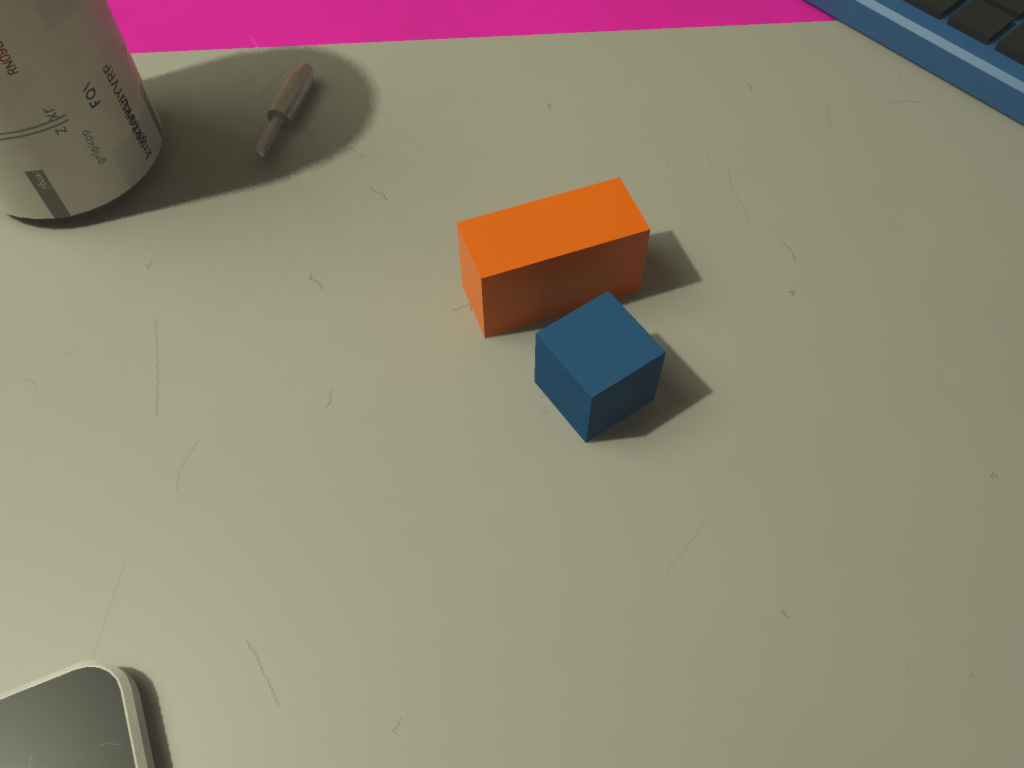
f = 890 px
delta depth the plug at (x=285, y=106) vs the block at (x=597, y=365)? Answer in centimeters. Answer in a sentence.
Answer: It's 8 centimeters deeper.
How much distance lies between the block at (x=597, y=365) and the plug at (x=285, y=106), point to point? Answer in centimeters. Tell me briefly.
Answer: Close to 15 centimeters.
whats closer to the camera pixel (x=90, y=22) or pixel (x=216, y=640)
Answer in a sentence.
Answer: Pixel (x=216, y=640) is in front.
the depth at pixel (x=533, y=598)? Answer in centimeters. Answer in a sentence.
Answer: The camera is 22 centimeters from pixel (x=533, y=598).
